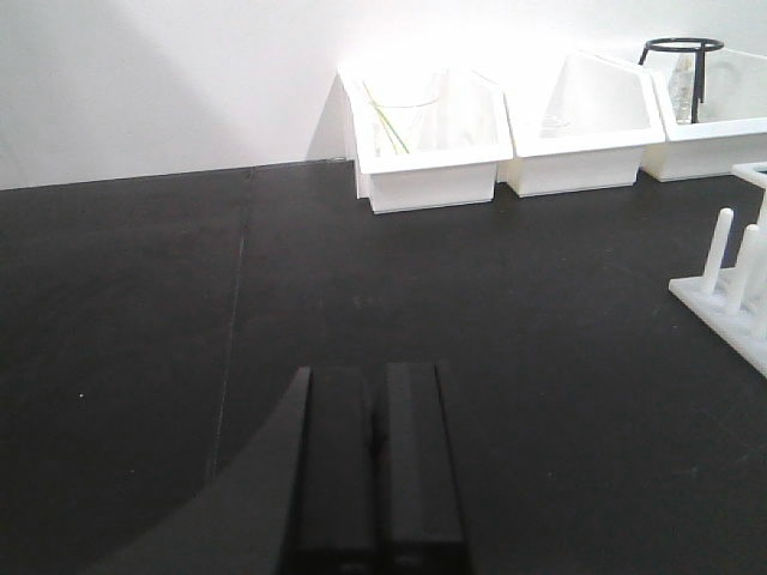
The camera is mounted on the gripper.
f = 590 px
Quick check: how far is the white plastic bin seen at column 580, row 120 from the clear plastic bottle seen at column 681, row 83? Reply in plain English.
Close to 0.115 m.
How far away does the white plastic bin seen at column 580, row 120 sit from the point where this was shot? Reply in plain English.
It's 0.746 m away.
